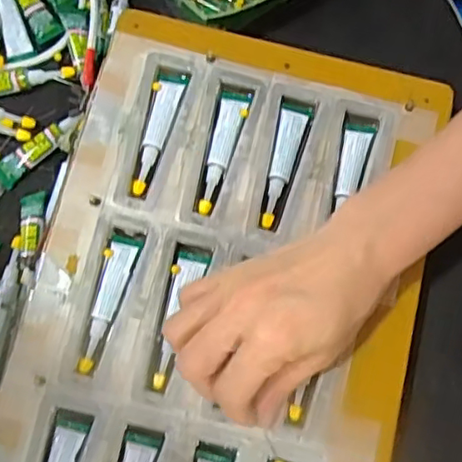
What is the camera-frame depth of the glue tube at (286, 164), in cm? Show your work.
Edges: (296, 100), (272, 231)
Real size parallel to the image plane ~ 8.5 cm
Size in pixels = sqrt((296 - 272)**2 + (231 - 100)**2) = 133 px
Focal length ~ 590 px
Distance from the camera = focal length * real size / size in pixels = 590 * 8.5 / 133 = 37.7 cm
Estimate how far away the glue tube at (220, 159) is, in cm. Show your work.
Edges: (238, 88), (200, 215)
Real size parallel to the image plane ~ 8.4 cm
Size in pixels = sqrt((238 - 200)**2 + (215 - 88)**2) = 133 px
Distance from the camera = focal length * real size / size in pixels = 590 * 8.4 / 133 = 37.3 cm
